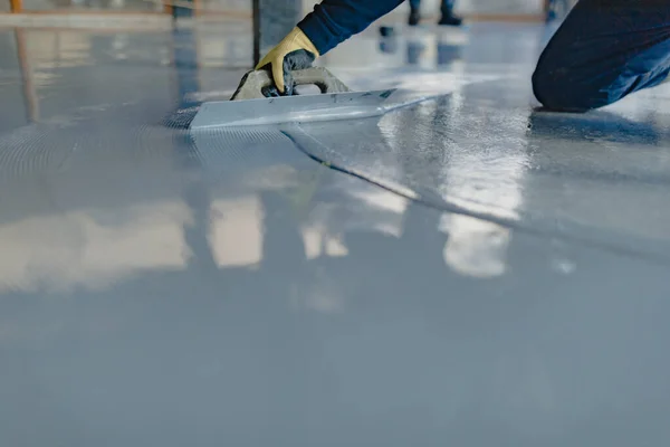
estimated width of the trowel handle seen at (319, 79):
0.04 m
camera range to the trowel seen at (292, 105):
1.91 m
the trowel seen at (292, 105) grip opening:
0.10 m
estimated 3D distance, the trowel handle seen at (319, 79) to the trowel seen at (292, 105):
0.10 m
